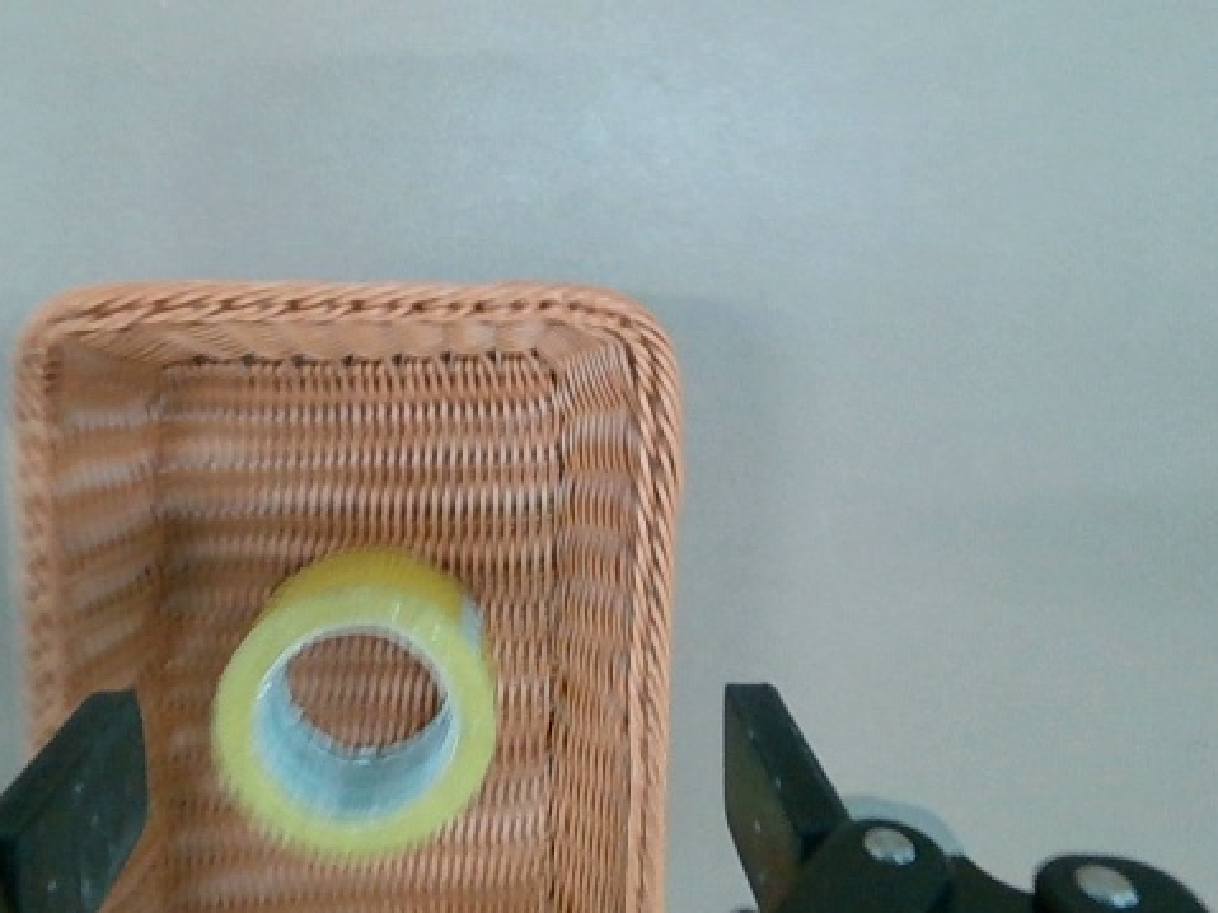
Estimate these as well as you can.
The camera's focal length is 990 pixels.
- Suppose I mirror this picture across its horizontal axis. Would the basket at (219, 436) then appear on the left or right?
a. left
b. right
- a. left
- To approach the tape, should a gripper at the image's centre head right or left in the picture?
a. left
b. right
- a. left
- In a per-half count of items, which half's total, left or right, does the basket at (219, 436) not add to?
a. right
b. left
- a. right
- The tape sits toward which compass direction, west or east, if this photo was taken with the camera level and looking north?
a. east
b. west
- b. west
